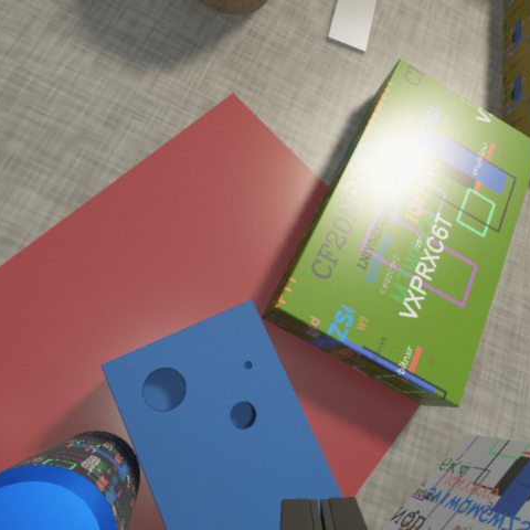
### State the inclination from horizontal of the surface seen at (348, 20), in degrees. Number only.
0

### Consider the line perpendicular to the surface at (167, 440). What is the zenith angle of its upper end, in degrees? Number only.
0

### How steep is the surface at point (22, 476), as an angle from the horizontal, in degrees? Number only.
44

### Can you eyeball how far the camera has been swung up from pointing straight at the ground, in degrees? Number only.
20

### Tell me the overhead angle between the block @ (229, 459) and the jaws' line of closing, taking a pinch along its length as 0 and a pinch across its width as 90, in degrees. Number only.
66

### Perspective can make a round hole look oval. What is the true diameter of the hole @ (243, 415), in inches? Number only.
0.5

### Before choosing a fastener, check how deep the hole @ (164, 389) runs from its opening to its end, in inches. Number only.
0.5

